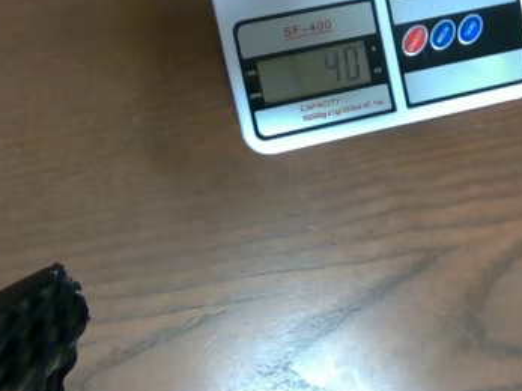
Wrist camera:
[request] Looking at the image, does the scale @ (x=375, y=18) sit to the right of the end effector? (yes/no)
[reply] Yes
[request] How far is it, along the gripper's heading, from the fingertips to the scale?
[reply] 0.159 m
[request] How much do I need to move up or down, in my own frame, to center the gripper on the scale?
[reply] Up by 0.019 m
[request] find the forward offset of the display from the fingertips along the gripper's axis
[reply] 0.145 m
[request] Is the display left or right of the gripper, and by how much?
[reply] Right by 0.004 m
